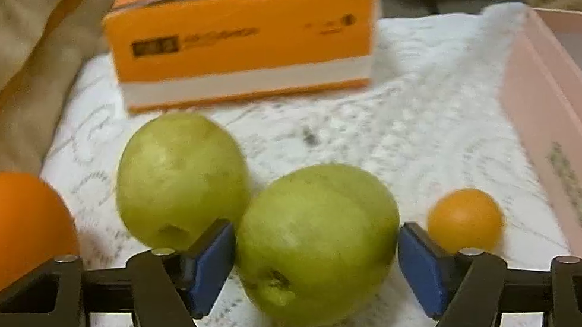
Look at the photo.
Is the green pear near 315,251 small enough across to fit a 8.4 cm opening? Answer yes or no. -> Yes.
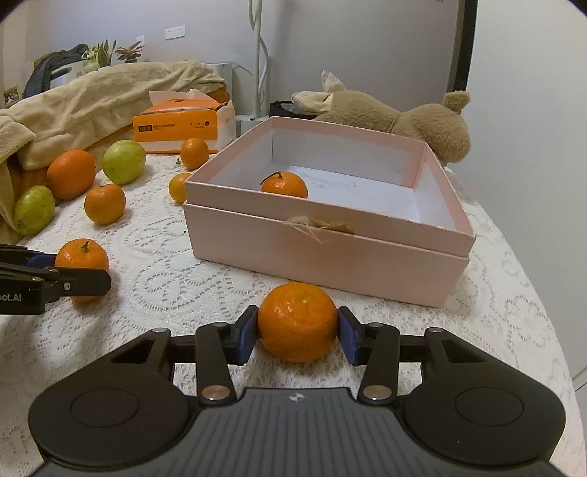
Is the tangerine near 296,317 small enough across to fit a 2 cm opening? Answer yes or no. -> No.
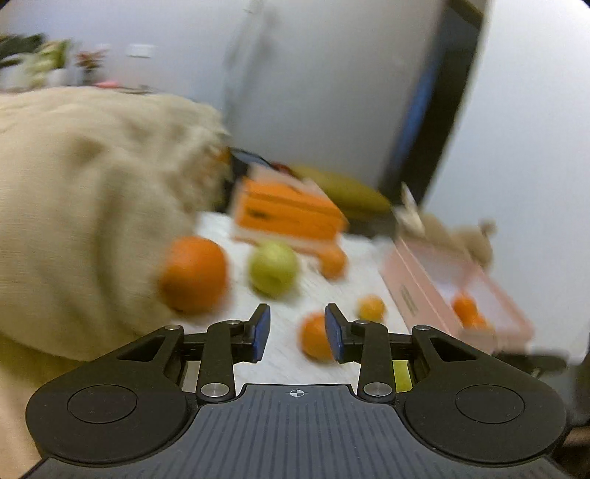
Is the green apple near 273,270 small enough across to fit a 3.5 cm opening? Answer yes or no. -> No.
